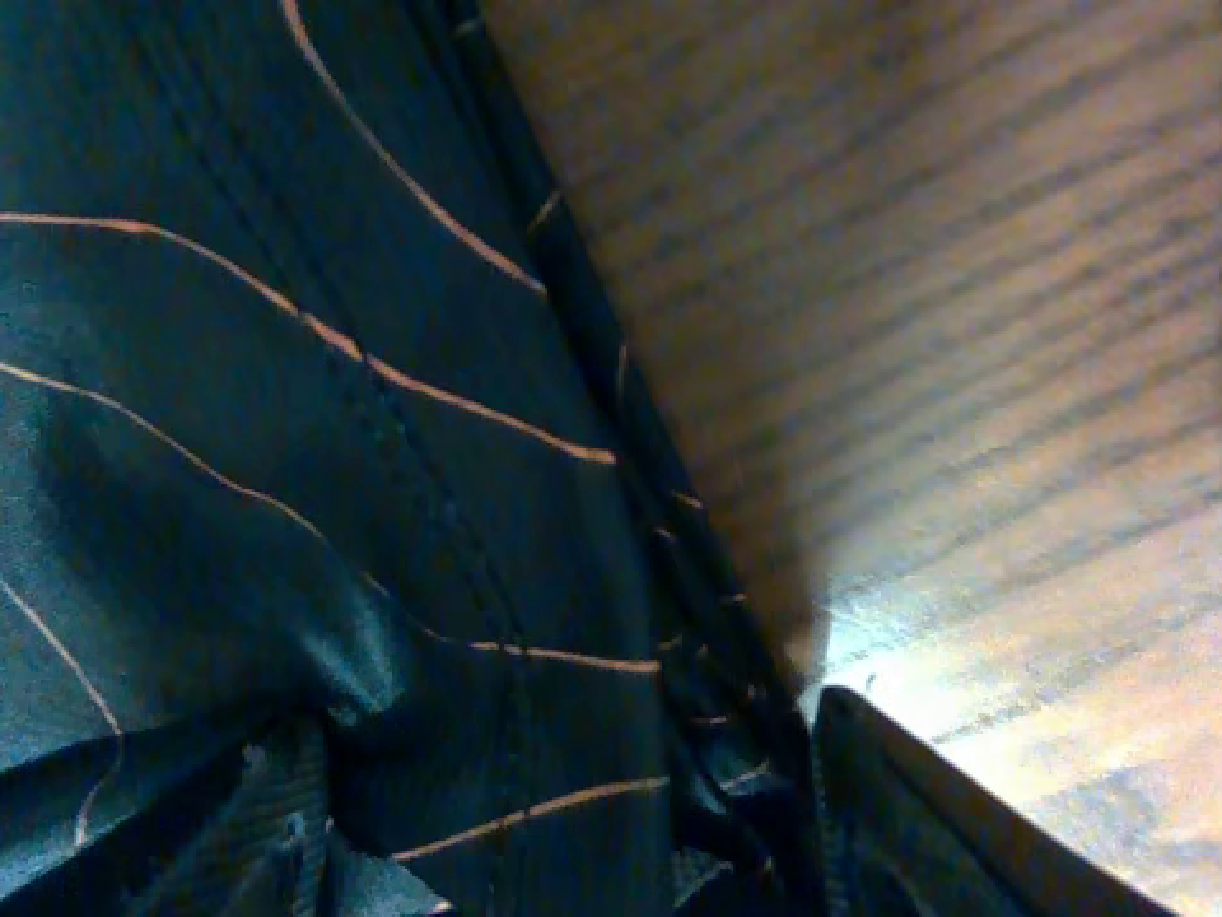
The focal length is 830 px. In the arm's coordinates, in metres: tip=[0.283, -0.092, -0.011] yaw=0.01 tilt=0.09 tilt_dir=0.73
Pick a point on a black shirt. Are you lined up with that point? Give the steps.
Black shirt: at (138, 383)
Where the gripper would land: (558, 752)
Offset right in the picture ≈ -0.042 m
Offset up in the picture ≈ 0.044 m
Picture right, in the arm's axes = (cos(yaw), sin(yaw)) = (cos(0.01), sin(0.01)) = (1.000, 0.010)
Picture up, in the arm's axes = (-sin(yaw), cos(yaw)) = (-0.010, 1.000)
Move = offset right · picture right + offset up · picture up = -0.042 · (1.000, 0.010) + 0.044 · (-0.010, 1.000) = (-0.042, 0.044) m
Target = tip + move = (0.283, -0.092) + (-0.042, 0.044) = (0.241, -0.048) m
Distance to move = √((-0.042)² + 0.044²) = 0.061 m
Lined up (within 0.02 m)? 0.061 ≥ 0.02, so no
